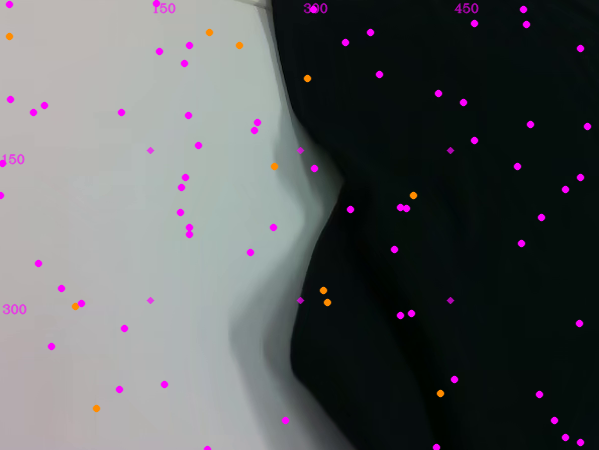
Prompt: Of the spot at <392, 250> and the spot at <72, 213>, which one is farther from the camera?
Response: spot at <392, 250>

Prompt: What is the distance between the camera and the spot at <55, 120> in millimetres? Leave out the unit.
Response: 235

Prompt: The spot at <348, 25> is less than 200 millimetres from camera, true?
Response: no

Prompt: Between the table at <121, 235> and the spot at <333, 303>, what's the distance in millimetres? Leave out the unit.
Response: 86

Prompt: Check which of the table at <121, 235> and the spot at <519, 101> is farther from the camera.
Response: spot at <519, 101>

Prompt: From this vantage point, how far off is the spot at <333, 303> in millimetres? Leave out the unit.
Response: 245

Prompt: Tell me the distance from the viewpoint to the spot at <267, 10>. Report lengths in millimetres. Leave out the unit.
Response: 342

